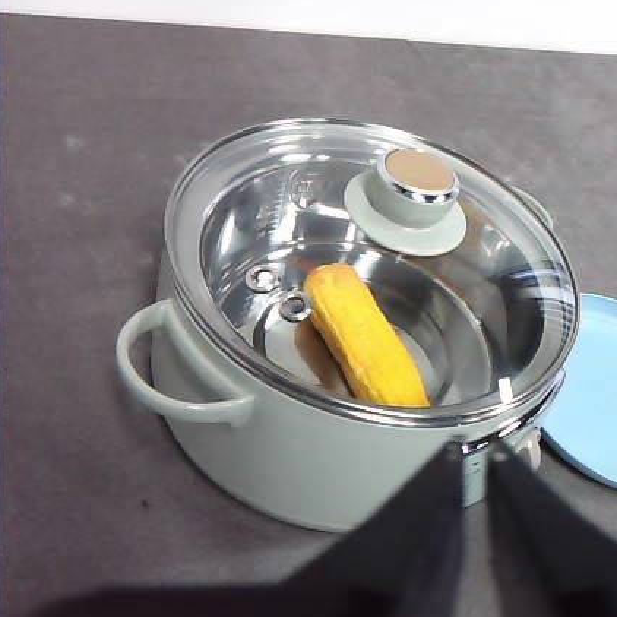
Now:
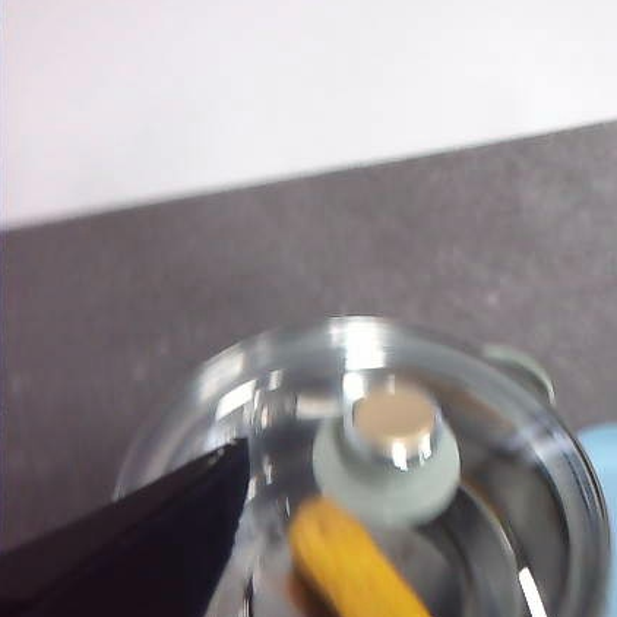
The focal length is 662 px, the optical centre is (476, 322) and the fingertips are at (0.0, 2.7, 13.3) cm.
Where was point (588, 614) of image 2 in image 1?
[544, 375]
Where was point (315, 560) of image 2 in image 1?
[326, 302]
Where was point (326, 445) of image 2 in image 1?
[357, 189]
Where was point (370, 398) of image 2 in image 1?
[403, 150]
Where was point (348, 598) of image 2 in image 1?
[349, 333]
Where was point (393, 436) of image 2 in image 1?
[416, 187]
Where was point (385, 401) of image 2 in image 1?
[415, 155]
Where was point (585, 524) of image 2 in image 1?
[559, 314]
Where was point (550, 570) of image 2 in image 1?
[519, 357]
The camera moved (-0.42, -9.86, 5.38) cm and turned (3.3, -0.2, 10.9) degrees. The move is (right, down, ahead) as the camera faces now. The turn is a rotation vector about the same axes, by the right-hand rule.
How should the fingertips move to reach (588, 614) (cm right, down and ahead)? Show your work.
In image 1: (544, 375)
Lens distortion: small
With the camera's turn undone = (544, 375) rotated by (-3.3, 0.2, -10.9) degrees = (559, 399)
Shift in y = 399 − 614 = -215 px
Pixels from centre = 399 − 322 = 77 px
Depth = (focal length × move down − pixels from centre × move ahead) ÷ shift = (662 × (-9.86) − 77 × 5.38) ÷ (-215) = (-6527.32 − 414.26) ÷ (-215) = -6941.58 ÷ (-215) = 32.3 cm
Right of the camera = (x − centre x) × depth ÷ focal length = (588 − 476) × 32.3 ÷ 662 = 5.5 cm
Down from the camera = (y − centre y) × depth ÷ focal length = (614 − 322) × 32.3 ÷ 662 = 14.2 cm
Offset = (right, down, depth) − fingertips = (5.5, 14.2, 32.3) − (0.0, 2.7, 13.3) = (5.5, 11.5, 19.0) cm
Would closing now pinch that exact spot? no
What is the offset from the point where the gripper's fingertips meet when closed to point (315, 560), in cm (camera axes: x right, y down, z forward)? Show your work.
In image 1: (326, 302)
Lens distortion: small
With the camera's turn undone = (326, 302) rotated by (-3.3, 0.2, -10.9) degrees = (331, 368)
Shift in y = 368 − 560 = -192 px
Pixels from centre = 368 − 322 = 46 px
Depth = (focal length × move down − pixels from centre × move ahead) ÷ shift = (662 × (-9.86) − 46 × 5.38) ÷ (-192) = (-6527.32 − 247.48) ÷ (-192) = -6774.8 ÷ (-192) = 35.3 cm
Right of the camera = (x − centre x) × depth ÷ focal length = (315 − 476) × 35.3 ÷ 662 = -8.6 cm
Down from the camera = (y − centre y) × depth ÷ focal length = (560 − 322) × 35.3 ÷ 662 = 12.7 cm
Offset = (right, down, depth) − fingertips = (-8.6, 12.7, 35.3) − (0.0, 2.7, 13.3) = (-8.6, 10.0, 22.0) cm
Would closing now pinch that exact spot? no
